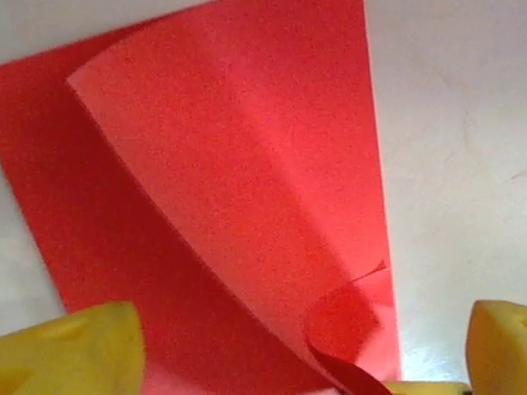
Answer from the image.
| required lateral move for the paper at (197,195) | left |
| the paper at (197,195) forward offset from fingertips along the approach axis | 51 mm |
